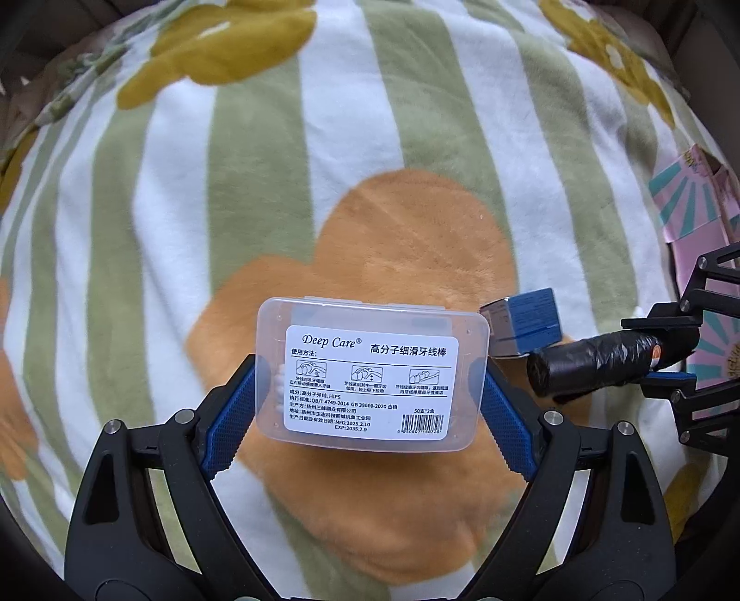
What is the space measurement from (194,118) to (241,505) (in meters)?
0.282

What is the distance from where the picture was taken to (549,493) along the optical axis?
1.67 inches

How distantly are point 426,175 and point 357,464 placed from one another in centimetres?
18.8

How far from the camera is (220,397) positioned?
3.17 inches

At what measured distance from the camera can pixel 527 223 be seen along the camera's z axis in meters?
0.181

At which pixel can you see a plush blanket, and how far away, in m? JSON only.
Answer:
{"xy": [278, 185], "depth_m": 0.169}

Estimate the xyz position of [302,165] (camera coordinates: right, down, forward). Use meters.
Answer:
(-0.044, -0.078, 0.172)

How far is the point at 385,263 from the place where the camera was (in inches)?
6.79

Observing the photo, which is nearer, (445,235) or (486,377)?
(486,377)

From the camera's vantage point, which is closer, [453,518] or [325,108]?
[453,518]

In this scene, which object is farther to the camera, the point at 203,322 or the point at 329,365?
the point at 203,322

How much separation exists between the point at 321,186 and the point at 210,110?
118mm

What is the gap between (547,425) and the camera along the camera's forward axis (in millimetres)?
67

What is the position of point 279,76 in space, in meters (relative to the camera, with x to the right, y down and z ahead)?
(-0.072, -0.164, 0.173)

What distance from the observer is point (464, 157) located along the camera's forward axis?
0.181m

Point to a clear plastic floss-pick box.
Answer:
[373, 375]

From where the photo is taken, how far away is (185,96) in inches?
6.49

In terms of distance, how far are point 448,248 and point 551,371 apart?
9.8 centimetres

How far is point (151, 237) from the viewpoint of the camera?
6.05 inches
